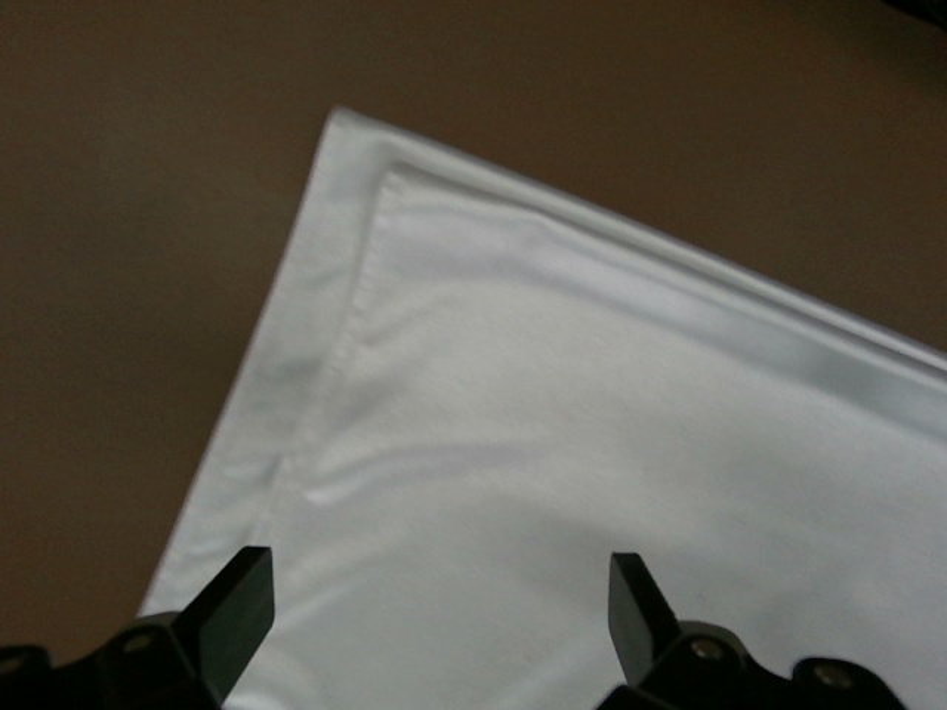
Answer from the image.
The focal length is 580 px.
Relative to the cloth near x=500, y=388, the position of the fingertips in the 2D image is lower.
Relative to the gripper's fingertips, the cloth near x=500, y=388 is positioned 22 mm right, 35 mm up and 147 mm forward.
